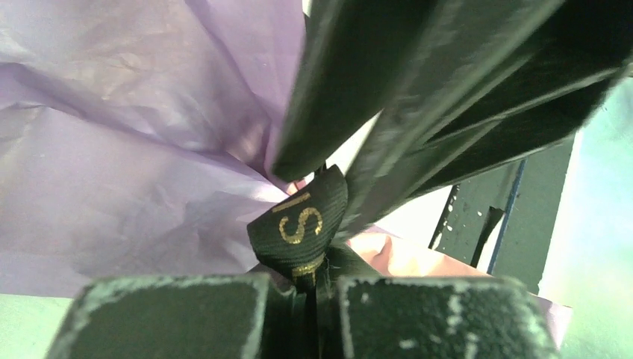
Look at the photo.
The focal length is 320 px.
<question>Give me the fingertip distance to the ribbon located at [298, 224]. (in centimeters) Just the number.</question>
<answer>6.8</answer>
